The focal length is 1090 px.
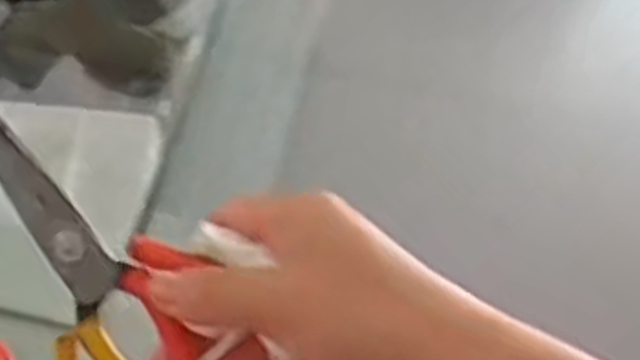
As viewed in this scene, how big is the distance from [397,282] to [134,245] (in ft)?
0.331

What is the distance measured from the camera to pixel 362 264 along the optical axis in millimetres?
338

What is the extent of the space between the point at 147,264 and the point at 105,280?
18 mm

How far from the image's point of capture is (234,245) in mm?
370

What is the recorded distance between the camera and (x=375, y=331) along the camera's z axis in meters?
0.335

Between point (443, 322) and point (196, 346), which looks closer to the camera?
point (443, 322)

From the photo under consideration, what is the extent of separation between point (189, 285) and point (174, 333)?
0.078ft

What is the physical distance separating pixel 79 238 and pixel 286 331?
9.0 centimetres

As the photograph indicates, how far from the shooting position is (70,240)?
38.9cm

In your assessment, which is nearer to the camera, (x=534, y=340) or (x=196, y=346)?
(x=534, y=340)

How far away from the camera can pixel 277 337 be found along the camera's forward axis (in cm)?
35.1

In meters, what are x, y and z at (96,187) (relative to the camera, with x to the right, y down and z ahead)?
(-0.139, 0.004, 0.667)

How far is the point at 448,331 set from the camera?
32.8 centimetres

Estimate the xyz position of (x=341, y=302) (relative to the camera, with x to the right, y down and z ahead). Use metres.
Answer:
(0.007, 0.038, 0.339)

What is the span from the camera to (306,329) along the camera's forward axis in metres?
0.345

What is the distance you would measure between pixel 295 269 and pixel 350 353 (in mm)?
31

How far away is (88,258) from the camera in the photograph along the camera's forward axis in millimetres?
387

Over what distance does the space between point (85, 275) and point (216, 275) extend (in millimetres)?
59

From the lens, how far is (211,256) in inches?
14.73

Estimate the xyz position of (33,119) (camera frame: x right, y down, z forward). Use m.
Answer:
(-0.190, -0.041, 0.713)
